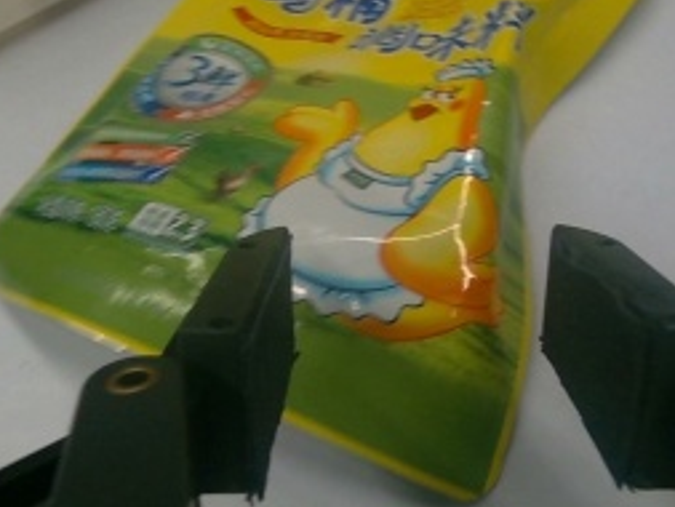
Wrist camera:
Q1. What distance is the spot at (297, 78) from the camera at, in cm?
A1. About 16.3cm.

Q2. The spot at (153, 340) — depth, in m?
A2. About 0.123m.

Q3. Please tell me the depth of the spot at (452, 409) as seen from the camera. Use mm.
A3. About 113mm.

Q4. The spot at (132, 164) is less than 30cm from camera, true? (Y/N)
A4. Y.

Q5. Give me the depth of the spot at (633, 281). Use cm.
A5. About 7.6cm.

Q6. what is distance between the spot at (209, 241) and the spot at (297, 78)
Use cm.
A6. About 6.1cm.

